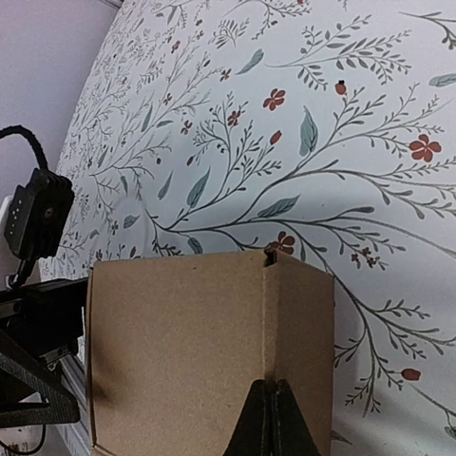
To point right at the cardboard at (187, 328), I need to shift 3.0 cm left and 0.5 cm up.
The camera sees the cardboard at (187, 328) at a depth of 11.4 cm.
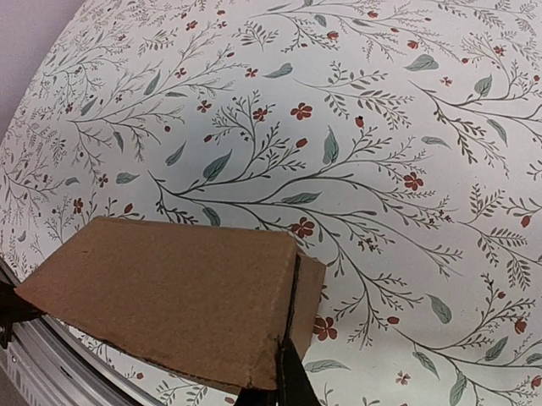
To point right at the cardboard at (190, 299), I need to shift 2.5 cm left and 2.6 cm up.
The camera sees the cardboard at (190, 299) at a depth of 8.1 cm.
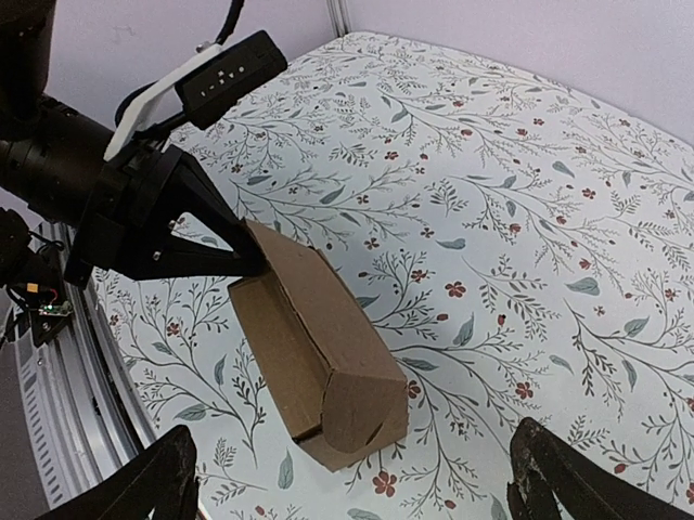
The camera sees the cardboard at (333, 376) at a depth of 13.0 cm.
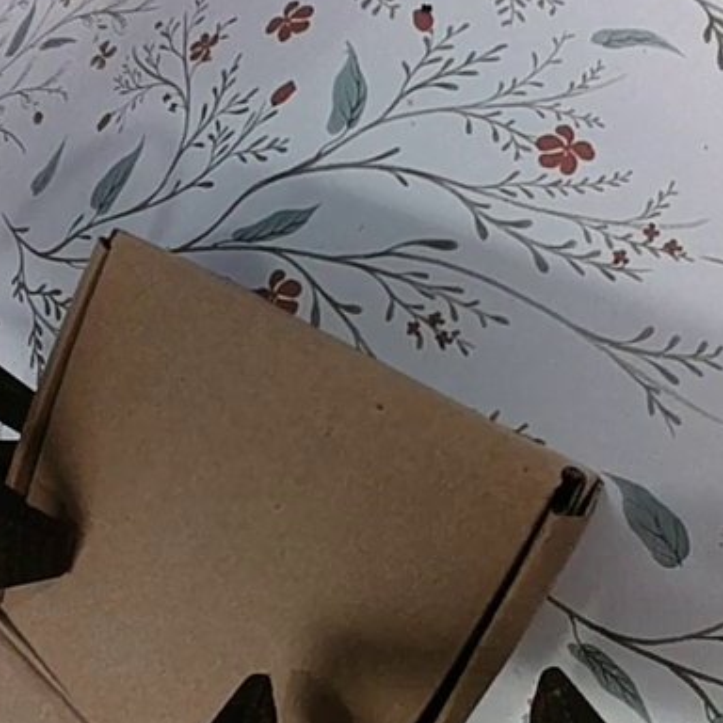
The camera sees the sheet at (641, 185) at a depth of 14.7 cm.
